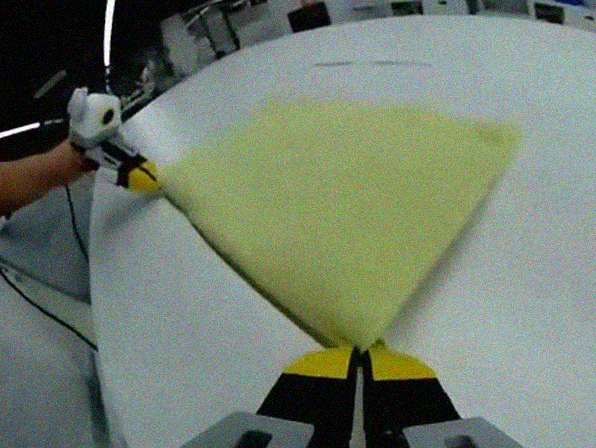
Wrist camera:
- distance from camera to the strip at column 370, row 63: 17.2 in
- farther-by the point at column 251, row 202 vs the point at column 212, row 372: 3.2 in
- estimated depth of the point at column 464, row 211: 5.9 in
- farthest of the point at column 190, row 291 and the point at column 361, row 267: the point at column 190, row 291
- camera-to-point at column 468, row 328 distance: 4.4 in
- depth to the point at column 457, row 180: 6.6 in
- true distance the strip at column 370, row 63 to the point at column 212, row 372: 19.7 in
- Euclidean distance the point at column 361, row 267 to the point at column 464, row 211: 2.8 in
